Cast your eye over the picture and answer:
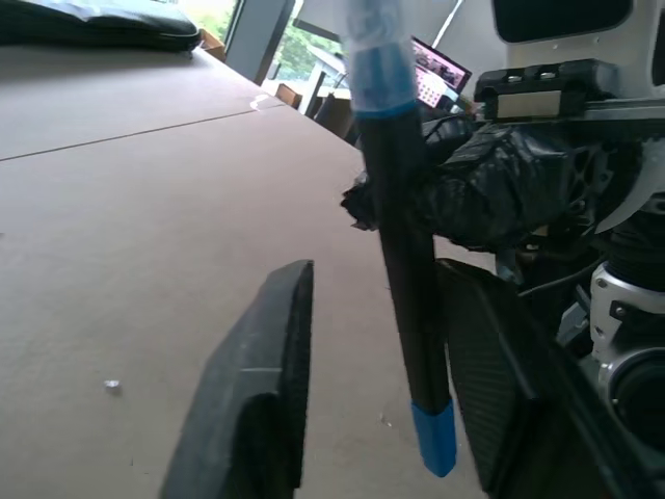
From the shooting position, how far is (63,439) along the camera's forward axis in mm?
148

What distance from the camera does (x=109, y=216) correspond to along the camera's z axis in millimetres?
252

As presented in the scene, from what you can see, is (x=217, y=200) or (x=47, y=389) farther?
(x=217, y=200)

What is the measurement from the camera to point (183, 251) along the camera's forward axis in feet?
0.856

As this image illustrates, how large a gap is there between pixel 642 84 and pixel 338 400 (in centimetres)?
19.4

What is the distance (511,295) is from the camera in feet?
0.246

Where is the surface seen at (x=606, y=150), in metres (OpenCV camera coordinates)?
(0.086, -0.032, 0.127)

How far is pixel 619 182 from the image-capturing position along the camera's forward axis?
0.451 feet

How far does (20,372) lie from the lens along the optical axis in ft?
0.517

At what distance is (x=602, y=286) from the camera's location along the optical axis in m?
0.251

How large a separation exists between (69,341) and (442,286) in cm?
16.6

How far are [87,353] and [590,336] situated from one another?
1.018 ft

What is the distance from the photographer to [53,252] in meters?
0.210

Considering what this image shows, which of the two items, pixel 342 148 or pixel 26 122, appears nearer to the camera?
pixel 26 122

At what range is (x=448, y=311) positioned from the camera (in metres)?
0.094

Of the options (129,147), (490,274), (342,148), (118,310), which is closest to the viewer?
(490,274)

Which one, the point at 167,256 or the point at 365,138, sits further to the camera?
the point at 167,256

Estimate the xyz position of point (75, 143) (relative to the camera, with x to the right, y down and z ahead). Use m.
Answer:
(-0.186, -0.077, 0.293)

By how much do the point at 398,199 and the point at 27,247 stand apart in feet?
0.672

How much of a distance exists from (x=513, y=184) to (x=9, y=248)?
8.93 inches

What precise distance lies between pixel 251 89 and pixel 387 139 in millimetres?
588

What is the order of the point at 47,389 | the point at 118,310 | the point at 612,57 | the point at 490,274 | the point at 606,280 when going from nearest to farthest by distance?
the point at 490,274 → the point at 612,57 → the point at 47,389 → the point at 118,310 → the point at 606,280

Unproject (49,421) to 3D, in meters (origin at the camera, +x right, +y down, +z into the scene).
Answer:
(-0.105, 0.064, 0.150)
